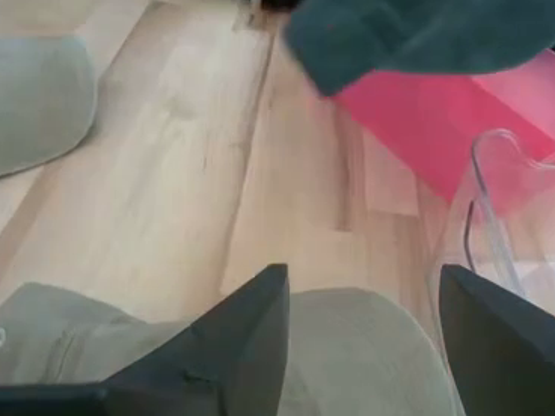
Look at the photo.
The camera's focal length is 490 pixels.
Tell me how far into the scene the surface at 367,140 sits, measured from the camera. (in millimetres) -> 416 millimetres.
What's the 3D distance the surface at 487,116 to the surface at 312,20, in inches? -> 5 inches.
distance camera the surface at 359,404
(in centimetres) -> 22 centimetres.
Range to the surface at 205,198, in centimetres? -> 35 centimetres.
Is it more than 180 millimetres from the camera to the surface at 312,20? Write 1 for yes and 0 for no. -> 1
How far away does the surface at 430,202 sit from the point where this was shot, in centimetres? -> 37 centimetres.
